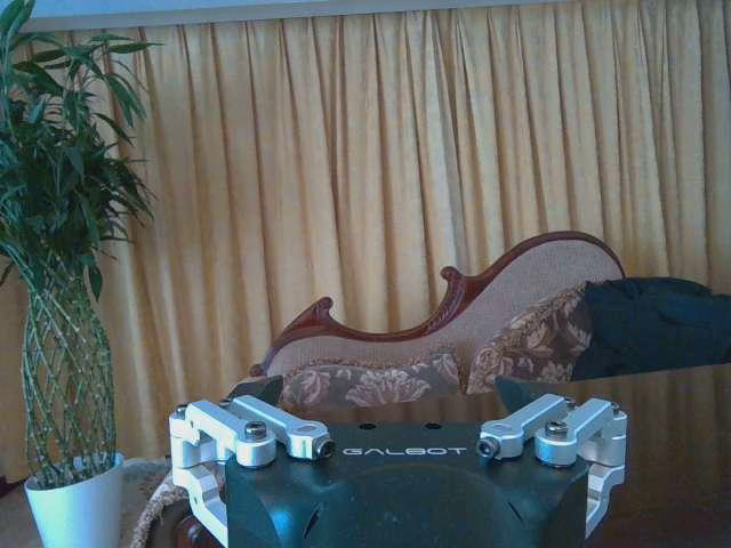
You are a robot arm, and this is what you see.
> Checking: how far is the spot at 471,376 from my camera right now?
1.7 metres
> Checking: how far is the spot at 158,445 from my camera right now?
2.4 metres
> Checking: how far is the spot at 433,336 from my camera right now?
1.9 metres
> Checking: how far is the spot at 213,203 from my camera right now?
2.4 metres
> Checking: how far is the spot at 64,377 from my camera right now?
1.8 metres
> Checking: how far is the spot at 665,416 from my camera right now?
0.6 metres
